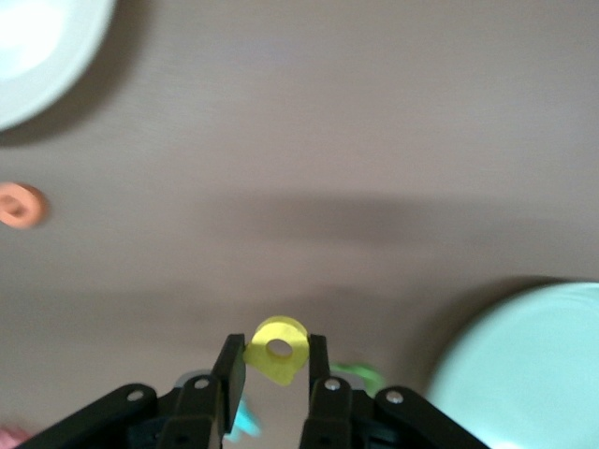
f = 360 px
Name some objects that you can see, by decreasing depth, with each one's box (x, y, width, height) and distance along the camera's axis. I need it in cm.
mint green plate: [428, 282, 171, 167]; 26.8 cm
cyan plastic toy: [330, 363, 55, 34]; 25.9 cm
cyan plastic toy: [225, 398, 36, 44]; 25.8 cm
pink object: [0, 182, 48, 47]; 21.6 cm
white plate: [0, 0, 116, 131]; 19.6 cm

